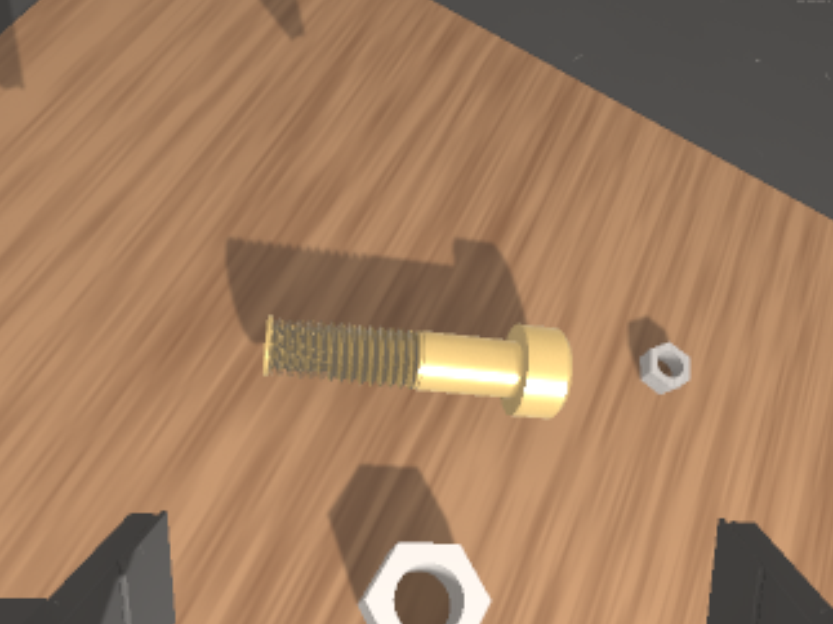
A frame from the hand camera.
(1) Say whether I should move up or down, in my camera's view, to point at the nut at pixel x=457, y=591.
Solution: down
(2) how far do the fingers have to go forward to get to the nut at pixel x=457, y=591
In centimetres, please. Just the number.
Solution: 9
(3) so is the nut at pixel x=656, y=375 left of the tool tip or what
Return a boolean.
Solution: False
